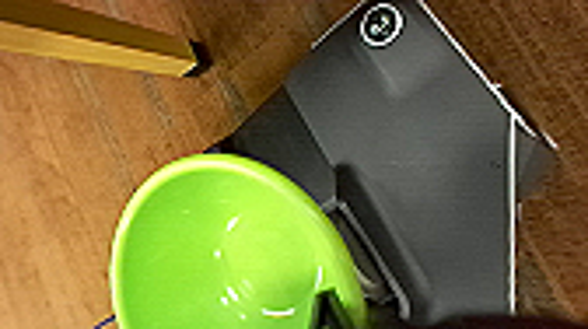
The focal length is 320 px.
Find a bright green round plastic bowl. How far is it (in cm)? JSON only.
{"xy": [229, 250], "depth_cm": 16.9}
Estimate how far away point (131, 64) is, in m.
0.756
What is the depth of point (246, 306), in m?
0.166
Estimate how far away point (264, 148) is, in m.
0.582
